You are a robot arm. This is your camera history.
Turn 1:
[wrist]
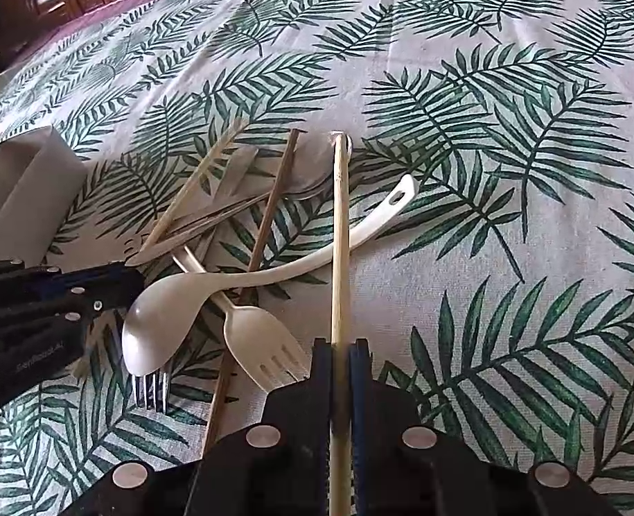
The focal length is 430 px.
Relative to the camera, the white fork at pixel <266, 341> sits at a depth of 6.9 inches.
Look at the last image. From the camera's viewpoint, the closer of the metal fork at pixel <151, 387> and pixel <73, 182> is the metal fork at pixel <151, 387>.
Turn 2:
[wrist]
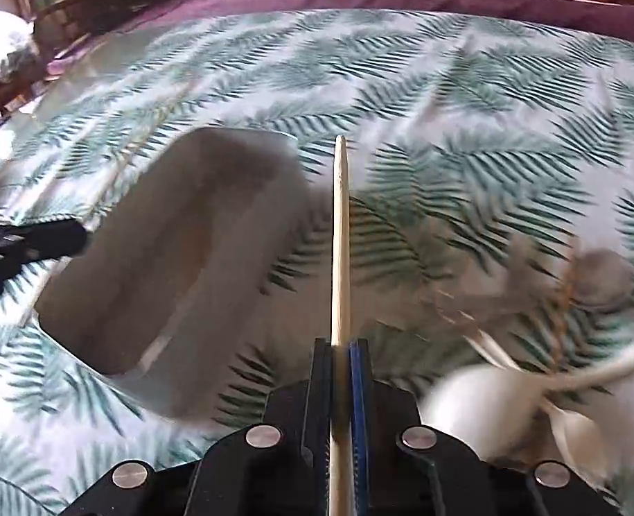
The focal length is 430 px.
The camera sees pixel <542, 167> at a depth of 12.1 inches.
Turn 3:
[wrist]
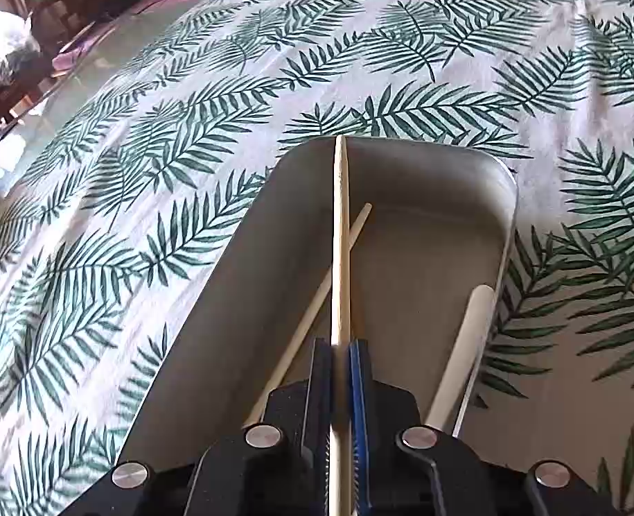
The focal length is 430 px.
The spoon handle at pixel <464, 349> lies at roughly 7.2 inches from the camera.
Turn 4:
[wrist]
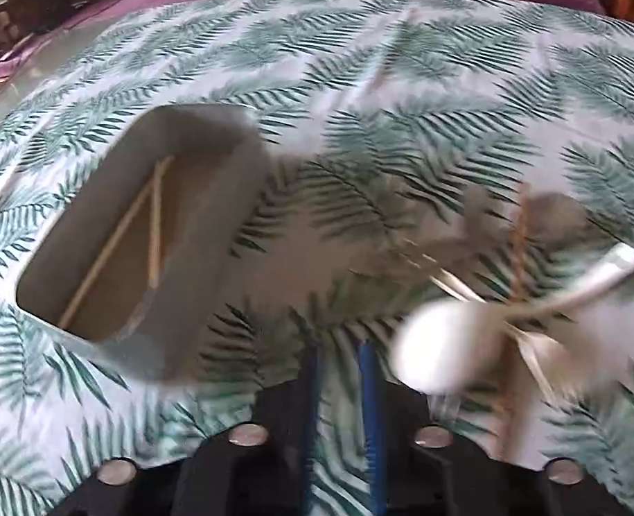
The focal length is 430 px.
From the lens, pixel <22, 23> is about 50.2 inches away.
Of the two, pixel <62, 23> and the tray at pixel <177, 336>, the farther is pixel <62, 23>.
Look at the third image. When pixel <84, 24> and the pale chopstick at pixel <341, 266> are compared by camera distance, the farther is pixel <84, 24>.
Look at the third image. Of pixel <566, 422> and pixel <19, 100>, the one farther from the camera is pixel <19, 100>.
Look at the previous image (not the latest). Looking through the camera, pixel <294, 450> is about 3.1 inches away.
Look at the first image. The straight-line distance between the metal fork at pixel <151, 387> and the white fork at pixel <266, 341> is 2.8 inches.
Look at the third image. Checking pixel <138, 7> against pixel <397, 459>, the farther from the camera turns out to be pixel <138, 7>.
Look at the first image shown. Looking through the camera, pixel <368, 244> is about 8.3 inches away.
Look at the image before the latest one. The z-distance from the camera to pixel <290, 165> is 8.8 inches.
